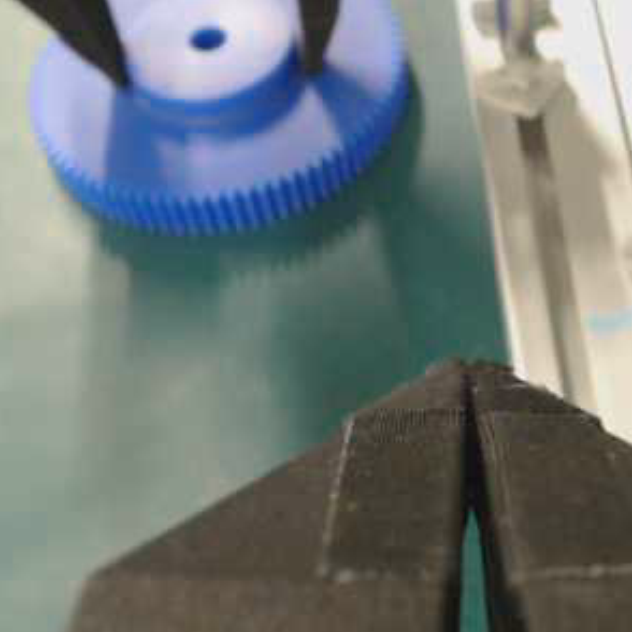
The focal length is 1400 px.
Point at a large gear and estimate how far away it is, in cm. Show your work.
Pixel: (224, 140)
Edges: (44, 149), (401, 30)
Apparent span = √((401 − 44)² + (149 − 30)²) = 376 px
True span ≈ 12.8 cm
Distance = focal length × true span ÷ apparent span = 1400 × 12.8 ÷ 376 = 47.7 cm
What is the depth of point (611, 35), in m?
0.469
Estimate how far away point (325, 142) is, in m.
0.457
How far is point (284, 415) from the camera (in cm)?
41.0
